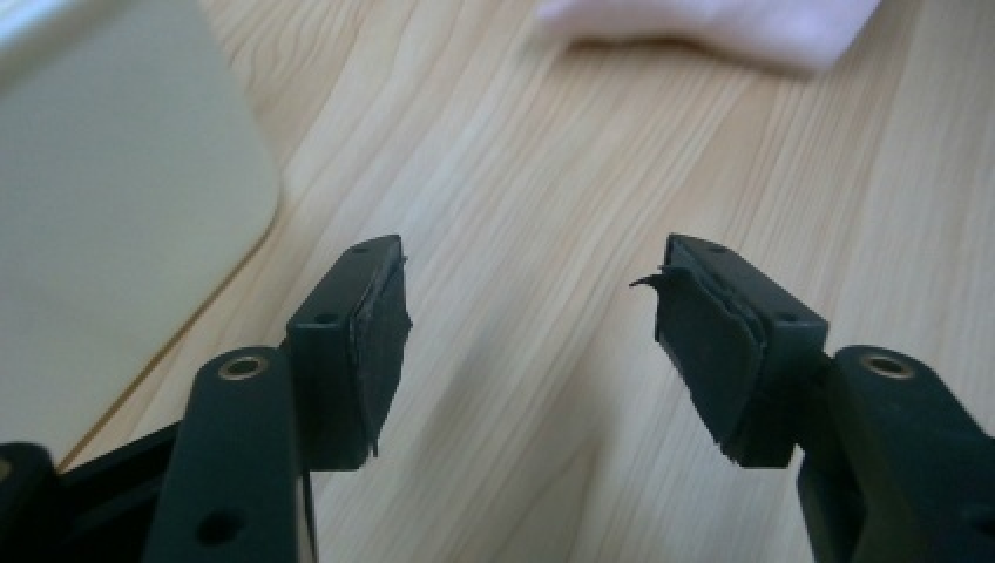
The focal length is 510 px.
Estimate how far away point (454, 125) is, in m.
0.160
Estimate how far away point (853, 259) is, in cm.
14.0
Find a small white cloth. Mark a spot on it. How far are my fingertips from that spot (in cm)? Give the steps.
Where the fingertips would meet: pixel (543, 310), depth ≈ 11.2 cm
Small white cloth: pixel (789, 34), depth ≈ 16.9 cm
Forward = object depth − fingertip depth = 16.9 − 11.2 = 5.7 cm
Right of the fingertips ≈ 8.8 cm
Down from the fingertips ≈ -9.0 cm
Distance = √(forward² + right² + down²) = √(5.7² + 8.8² + (-9.0)²) = 13.8 cm
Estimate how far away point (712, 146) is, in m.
0.158
